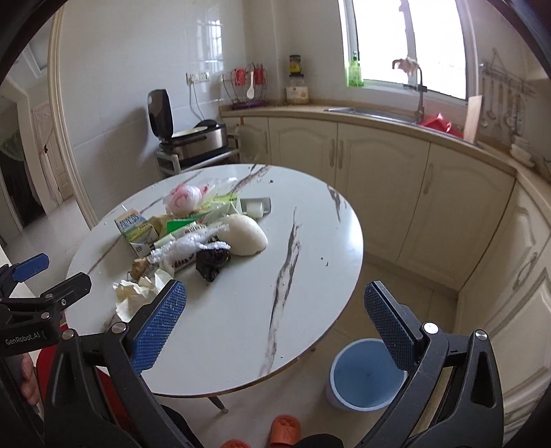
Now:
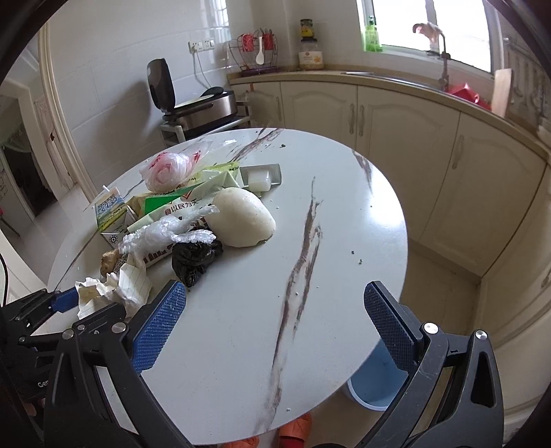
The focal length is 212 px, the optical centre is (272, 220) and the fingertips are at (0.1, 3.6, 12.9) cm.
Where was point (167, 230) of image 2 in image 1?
[195, 241]
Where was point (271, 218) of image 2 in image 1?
[264, 236]
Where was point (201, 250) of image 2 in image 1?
[222, 255]
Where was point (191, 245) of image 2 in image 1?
[215, 251]
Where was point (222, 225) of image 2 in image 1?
[231, 240]
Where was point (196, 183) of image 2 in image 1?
[207, 211]
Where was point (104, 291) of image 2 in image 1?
[140, 291]
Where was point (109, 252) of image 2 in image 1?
[139, 259]
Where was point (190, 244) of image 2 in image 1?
[214, 250]
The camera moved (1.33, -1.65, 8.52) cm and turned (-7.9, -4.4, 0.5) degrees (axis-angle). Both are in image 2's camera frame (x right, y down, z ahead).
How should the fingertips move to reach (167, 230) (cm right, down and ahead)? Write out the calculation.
Same point in image 1: (195, 241)
Lens distortion: too large to triangulate
Depth by eye ≈ 16.8 cm
Right of the camera ≈ -9.1 cm
Down from the camera ≈ 0.8 cm
Offset = (right, down, depth) − fingertips = (-9.1, 0.8, 16.8) − (0.1, 3.6, 12.9) = (-9.2, -2.8, 3.9) cm
Would closing now pinch that exact spot? no
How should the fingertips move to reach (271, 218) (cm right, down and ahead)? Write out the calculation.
Same point in image 1: (264, 236)
Lens distortion: small
With the camera's turn undone = (264, 236) rotated by (7.9, 4.4, -0.5) degrees = (280, 207)
Shift in y = 207 − 218 = -11 px
Pixels from centre = 207 − 220 = -13 px
Depth = (focal length × move down − pixels from centre × move ahead) / shift = (212 × (-1.65) − (-13) × 8.52) / (-11) = (-349.8 − (-110.76)) / (-11) = -239.04 / (-11) = 21.7 cm
Right of the camera = (x − centre x) × depth / focal length = (271 − 272) × 21.7 / 212 = -0.1 cm
Down from the camera = (y − centre y) × depth / focal length = (218 − 220) × 21.7 / 212 = -0.2 cm
Offset = (right, down, depth) − fingertips = (-0.1, -0.2, 21.7) − (0.1, 3.6, 12.9) = (-0.2, -3.8, 8.8) cm
Would closing now pinch that exact spot? no
